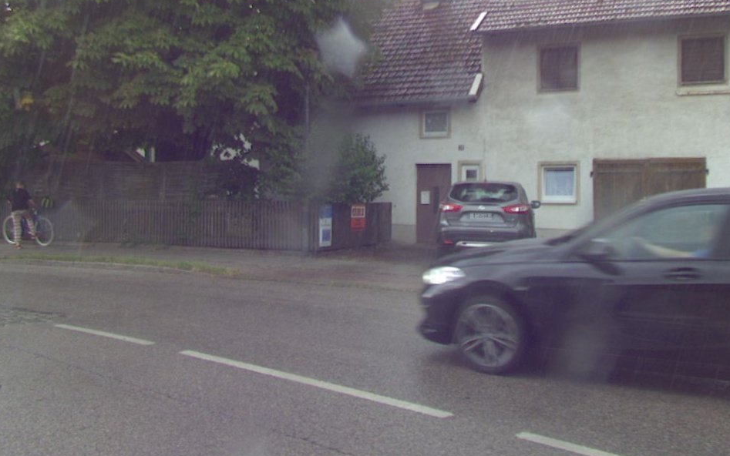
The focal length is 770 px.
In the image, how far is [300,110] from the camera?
18667 millimetres

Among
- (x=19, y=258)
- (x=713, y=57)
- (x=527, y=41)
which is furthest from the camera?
(x=527, y=41)

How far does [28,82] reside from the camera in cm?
1526

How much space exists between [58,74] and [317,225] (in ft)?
24.2

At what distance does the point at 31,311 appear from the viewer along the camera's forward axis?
946 cm

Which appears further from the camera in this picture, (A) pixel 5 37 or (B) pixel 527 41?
(B) pixel 527 41

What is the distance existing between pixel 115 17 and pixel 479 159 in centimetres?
910

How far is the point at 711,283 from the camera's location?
519cm

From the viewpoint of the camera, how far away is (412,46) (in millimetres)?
21720

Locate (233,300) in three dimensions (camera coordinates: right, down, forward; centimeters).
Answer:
(-171, 91, 1006)

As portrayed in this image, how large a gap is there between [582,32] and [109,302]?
12839 millimetres

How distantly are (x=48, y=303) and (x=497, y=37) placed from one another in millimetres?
12756

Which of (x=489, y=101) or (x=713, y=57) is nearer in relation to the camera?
(x=713, y=57)

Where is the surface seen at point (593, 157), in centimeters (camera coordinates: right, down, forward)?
(533, -161, 1804)

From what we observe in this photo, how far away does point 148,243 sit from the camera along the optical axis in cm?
1749

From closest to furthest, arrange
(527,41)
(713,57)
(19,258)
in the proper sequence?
(19,258) → (713,57) → (527,41)

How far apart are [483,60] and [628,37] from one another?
3.40 metres

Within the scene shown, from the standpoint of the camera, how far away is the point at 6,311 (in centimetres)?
955

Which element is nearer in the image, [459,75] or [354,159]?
[354,159]

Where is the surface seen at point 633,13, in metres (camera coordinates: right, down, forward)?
(5.94, -4.62, 16.96)

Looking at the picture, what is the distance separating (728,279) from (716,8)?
13.2 m

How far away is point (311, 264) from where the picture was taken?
14790 mm

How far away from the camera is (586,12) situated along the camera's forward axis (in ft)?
57.9
